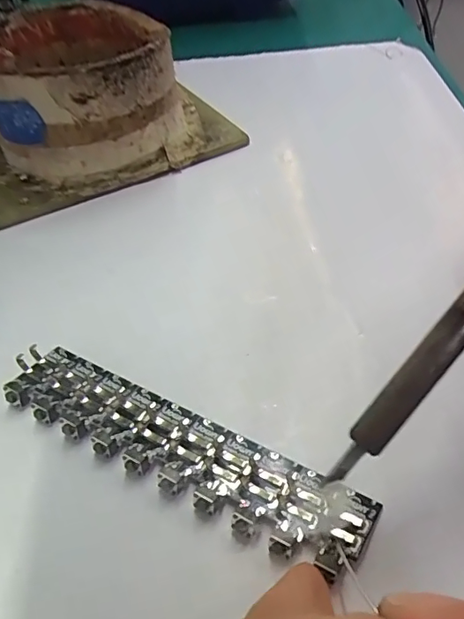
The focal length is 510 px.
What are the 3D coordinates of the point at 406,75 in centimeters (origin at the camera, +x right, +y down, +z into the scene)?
(11.7, -15.4, 35.6)

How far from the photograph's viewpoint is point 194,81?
0.339m

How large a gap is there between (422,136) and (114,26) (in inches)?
9.23

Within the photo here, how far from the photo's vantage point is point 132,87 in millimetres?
218

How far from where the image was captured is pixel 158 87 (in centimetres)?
22.8

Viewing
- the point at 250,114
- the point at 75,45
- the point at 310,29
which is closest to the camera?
the point at 75,45

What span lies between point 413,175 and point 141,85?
25.9 cm

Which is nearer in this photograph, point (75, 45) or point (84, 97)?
point (84, 97)

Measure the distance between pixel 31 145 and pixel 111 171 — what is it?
3.3 cm

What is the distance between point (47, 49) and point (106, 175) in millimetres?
88

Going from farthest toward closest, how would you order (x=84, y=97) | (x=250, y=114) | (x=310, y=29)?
(x=310, y=29), (x=250, y=114), (x=84, y=97)

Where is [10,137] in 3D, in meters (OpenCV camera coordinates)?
(-0.091, -0.069, 0.230)

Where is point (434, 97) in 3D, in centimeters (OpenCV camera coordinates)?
(14.5, -14.9, 37.7)

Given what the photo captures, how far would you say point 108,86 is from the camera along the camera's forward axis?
21.1 centimetres

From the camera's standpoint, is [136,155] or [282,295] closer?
[136,155]

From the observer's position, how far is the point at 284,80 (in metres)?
0.327

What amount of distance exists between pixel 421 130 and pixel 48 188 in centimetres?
28.0

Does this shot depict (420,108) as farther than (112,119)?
Yes

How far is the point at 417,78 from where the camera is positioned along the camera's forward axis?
0.362 metres

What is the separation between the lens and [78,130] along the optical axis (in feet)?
0.720

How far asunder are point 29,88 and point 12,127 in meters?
0.022

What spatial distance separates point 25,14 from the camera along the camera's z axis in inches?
10.07

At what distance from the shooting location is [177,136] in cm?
24.7
